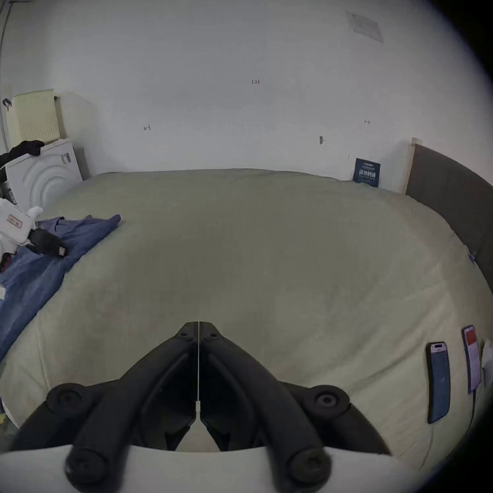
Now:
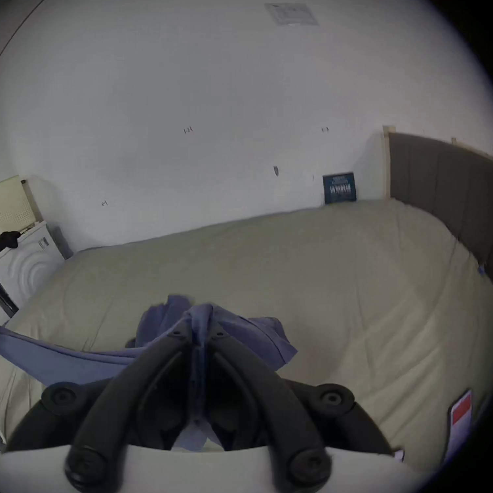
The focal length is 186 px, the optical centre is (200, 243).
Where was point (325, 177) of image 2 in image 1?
[358, 159]
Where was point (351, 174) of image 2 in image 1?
[378, 165]
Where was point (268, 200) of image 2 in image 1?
[307, 163]
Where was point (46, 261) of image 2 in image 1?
[64, 177]
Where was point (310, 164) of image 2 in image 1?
[348, 145]
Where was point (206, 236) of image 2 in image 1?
[252, 174]
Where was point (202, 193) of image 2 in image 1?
[251, 140]
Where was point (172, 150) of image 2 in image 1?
[235, 95]
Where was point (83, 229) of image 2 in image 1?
[112, 152]
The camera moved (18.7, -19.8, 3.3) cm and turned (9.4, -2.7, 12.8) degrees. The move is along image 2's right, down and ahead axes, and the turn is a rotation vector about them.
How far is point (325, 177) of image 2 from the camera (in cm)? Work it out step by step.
Match in image 1: (358, 159)
Lens distortion: too large to triangulate
Depth: about 69.9 cm
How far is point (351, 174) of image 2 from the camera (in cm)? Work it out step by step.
Match in image 1: (378, 165)
Lens distortion: too large to triangulate
Depth: about 65.1 cm
